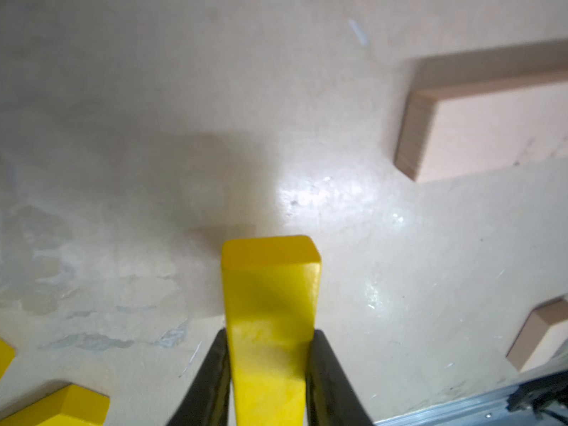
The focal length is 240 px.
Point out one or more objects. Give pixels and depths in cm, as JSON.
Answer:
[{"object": "held yellow plank", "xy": [271, 313], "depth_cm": 7.4}]

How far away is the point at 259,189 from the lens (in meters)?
0.095

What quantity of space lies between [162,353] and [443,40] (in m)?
0.190

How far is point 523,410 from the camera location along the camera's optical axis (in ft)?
1.211

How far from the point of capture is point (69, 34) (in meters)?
0.060

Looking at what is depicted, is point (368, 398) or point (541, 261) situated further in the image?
point (368, 398)

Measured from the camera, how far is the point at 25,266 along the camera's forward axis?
0.093 meters

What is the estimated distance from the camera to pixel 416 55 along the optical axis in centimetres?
7.9

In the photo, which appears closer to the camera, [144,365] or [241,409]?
[241,409]

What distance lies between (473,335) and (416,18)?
24.0 cm

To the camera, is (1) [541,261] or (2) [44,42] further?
(1) [541,261]

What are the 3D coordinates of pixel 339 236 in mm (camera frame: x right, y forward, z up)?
(26, 114, -10)

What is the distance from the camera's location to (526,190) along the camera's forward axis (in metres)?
0.124

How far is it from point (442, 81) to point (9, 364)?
0.732 ft

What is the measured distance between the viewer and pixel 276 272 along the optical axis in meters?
0.068

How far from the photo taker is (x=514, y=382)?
0.325 m

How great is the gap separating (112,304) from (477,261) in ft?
0.667

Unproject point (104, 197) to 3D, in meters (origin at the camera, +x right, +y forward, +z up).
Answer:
(-0.066, 0.085, 0.005)
